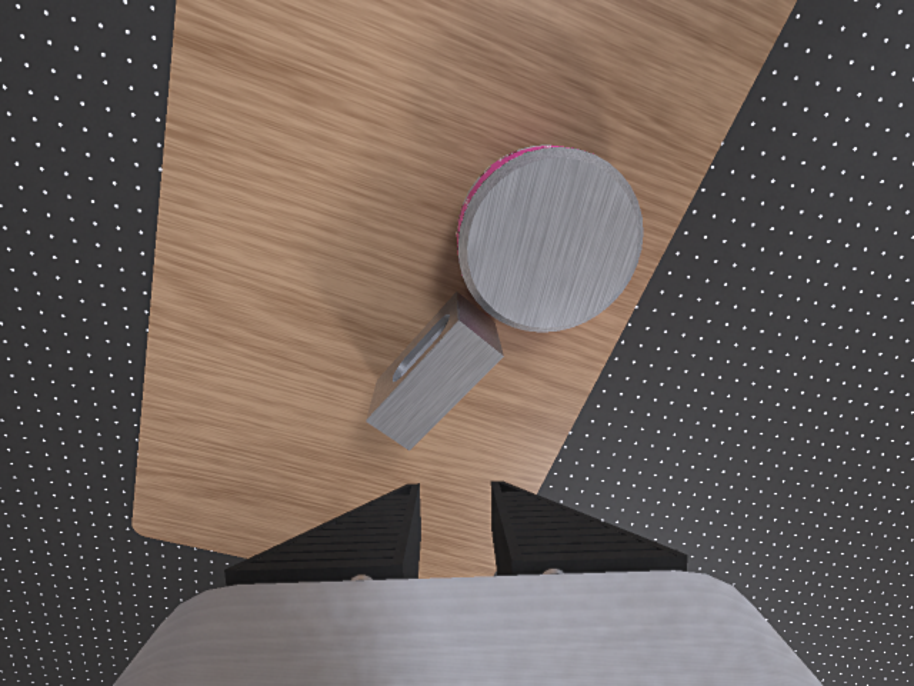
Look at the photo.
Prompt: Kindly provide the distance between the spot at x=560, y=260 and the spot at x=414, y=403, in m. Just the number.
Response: 0.10

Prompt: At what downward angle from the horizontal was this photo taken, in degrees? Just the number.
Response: 65

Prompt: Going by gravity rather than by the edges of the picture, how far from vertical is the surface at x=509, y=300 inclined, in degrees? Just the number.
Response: 90

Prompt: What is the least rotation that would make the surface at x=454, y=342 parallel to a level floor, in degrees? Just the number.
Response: 0

